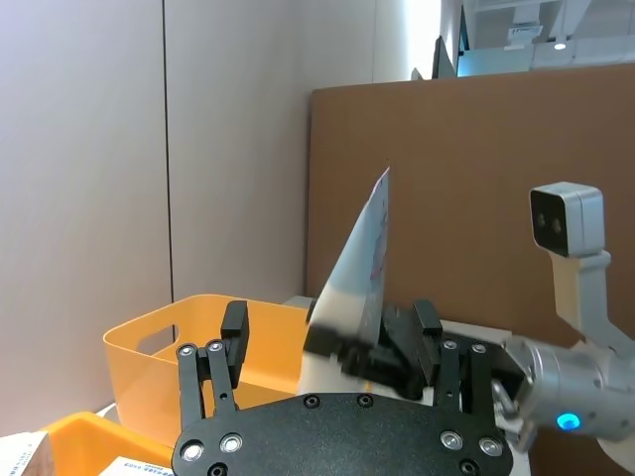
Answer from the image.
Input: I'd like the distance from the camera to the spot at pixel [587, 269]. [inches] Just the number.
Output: 9.5
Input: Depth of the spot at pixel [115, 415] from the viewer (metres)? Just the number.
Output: 0.497
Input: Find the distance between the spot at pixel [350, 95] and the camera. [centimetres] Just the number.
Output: 89.5
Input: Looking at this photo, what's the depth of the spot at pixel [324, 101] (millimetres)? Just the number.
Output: 922
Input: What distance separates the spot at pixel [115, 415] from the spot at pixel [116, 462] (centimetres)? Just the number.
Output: 26.5
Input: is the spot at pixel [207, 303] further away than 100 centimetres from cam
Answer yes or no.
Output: no
